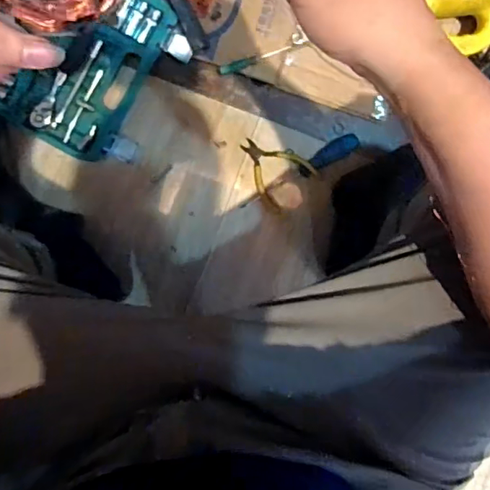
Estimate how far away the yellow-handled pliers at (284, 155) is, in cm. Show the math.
Edge pixels: (246, 138), (307, 179)
Actual span across the line of sight ≈ 10.9 cm
Apparent span = √((307 - 246)² + (179 - 138)²) = 73 px
Focal length ≈ 530 px
Distance from the camera = focal length × actual span / apparent span = 530 × 10.9 / 73 = 79.1 cm
